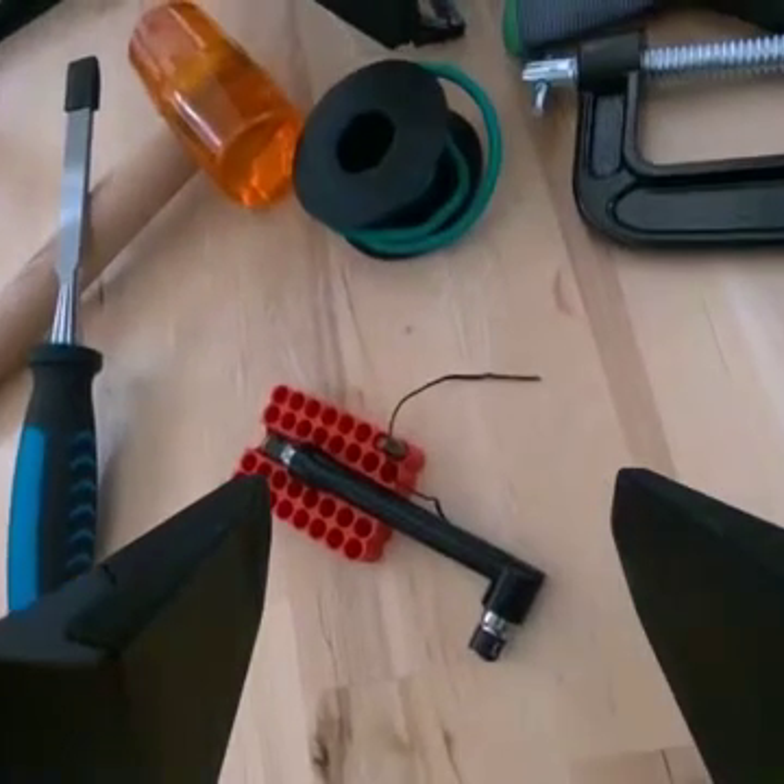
Which of the wooden handle at <35, 305> or the blue-handled screwdriver at <53, 471> would a wiper moving downward from the image's top border reach sooner?
the wooden handle
If the blue-handled screwdriver at <53, 471> were pushed straight away from the orange translucent handle at <212, 99>, which way would it move from the camera's view, right or left?
left
Tap the blue-handled screwdriver at <53, 471> on its side farthest from the orange translucent handle at <212, 99>. Does it scoot right or left as the camera sees it?
right
If the wooden handle at <35, 305> had to be moved to sit on the centre marker, should it go left or right?
right
From the camera's view, which way, right or left, would the wooden handle at <35, 305> need to slide to meet the gripper?
right
